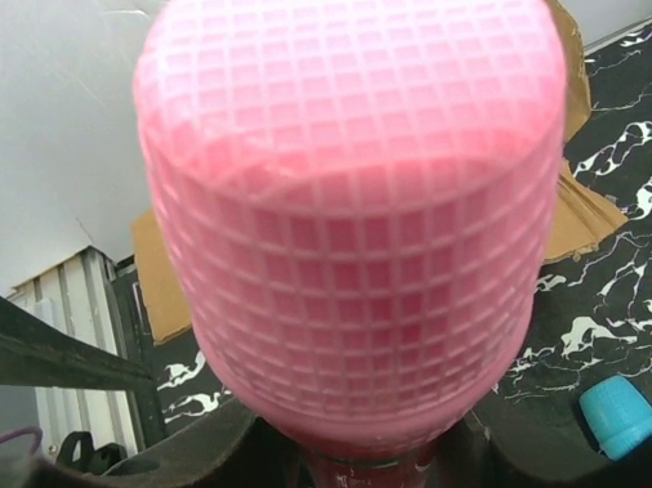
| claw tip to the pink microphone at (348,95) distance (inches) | 4.0 |
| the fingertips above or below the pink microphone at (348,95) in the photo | below |
